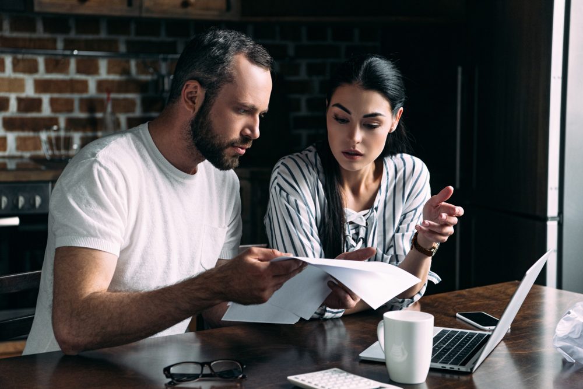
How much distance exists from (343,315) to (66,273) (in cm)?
57

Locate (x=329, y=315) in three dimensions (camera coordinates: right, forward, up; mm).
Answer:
(80, 1391, -253)

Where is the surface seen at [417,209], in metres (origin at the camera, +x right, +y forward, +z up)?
(0.35, 1.84, -0.04)

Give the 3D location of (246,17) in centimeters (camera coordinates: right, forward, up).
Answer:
(-22, 323, 86)

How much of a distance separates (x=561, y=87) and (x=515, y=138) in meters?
0.28

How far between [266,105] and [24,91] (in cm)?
205

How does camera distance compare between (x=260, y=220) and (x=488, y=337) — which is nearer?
(x=488, y=337)

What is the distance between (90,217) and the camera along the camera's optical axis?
4.21 ft

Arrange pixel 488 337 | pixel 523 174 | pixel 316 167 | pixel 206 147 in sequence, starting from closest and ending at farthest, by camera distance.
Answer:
pixel 488 337
pixel 206 147
pixel 316 167
pixel 523 174

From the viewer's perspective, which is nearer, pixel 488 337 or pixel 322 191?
pixel 488 337

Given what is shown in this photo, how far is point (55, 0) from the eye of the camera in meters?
2.95

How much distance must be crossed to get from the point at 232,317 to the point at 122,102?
94.1 inches

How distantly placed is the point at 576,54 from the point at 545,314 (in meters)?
1.46

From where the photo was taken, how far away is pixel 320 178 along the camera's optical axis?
180 cm

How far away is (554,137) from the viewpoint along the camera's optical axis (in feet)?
8.38

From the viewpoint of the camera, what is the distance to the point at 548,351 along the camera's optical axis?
1.18 meters

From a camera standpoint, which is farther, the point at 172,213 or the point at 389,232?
the point at 389,232

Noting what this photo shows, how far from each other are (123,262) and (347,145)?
66cm

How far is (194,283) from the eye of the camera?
3.76 ft

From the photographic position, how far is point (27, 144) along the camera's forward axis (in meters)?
3.22

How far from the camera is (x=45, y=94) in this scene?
3240 millimetres

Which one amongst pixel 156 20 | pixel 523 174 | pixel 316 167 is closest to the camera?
pixel 316 167

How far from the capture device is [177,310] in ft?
3.78
